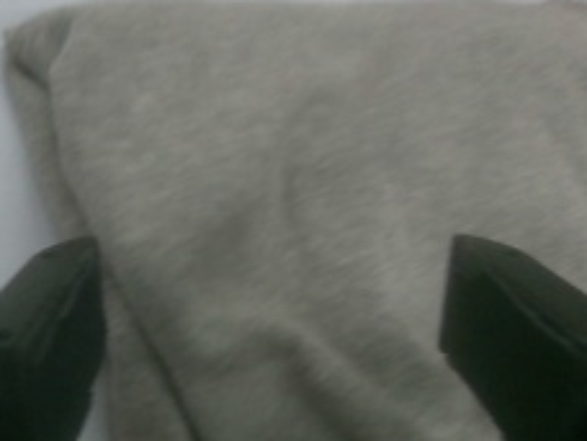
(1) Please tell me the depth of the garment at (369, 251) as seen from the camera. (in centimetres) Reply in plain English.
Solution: 11.9 cm.
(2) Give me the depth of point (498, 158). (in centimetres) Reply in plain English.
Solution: 17.3 cm.
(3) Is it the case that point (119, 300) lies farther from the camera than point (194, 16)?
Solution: No
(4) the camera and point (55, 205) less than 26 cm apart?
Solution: Yes
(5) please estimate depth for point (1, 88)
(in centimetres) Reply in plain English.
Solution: It's roughly 12.6 cm from the lens.
